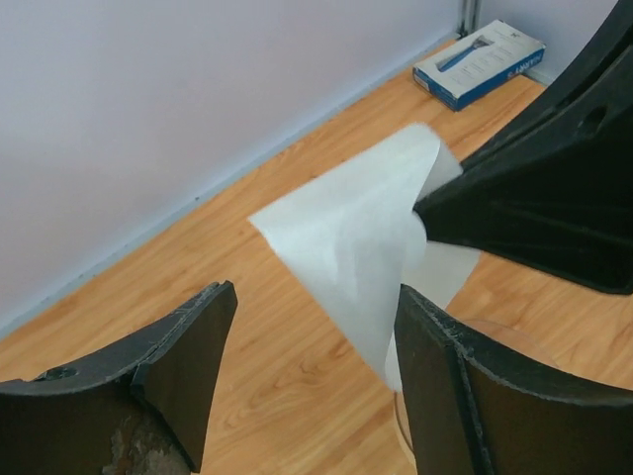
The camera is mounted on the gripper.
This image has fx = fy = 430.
<question>How far are the tips of the gripper jaws from the paper at (341, 228), in centimeters? No need to be exact.</question>
<answer>Straight-line range from the fingertips to the paper at (341, 228): 3 cm.</answer>
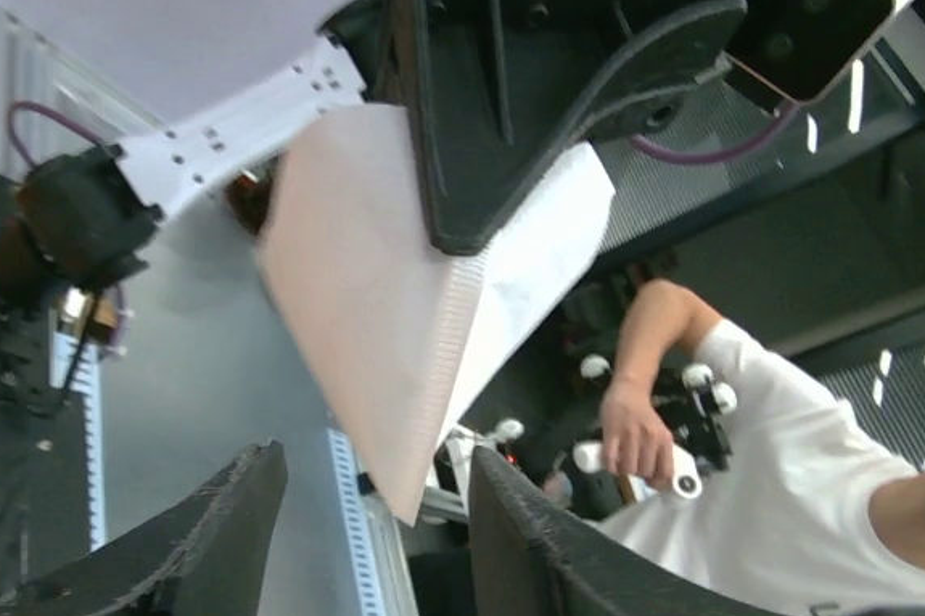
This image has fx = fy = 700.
<question>How far are the tips of the gripper jaws from the paper at (411, 319), in centimeters? No need to be exact.</question>
<answer>Straight-line range from the fingertips to the paper at (411, 319): 4 cm.</answer>
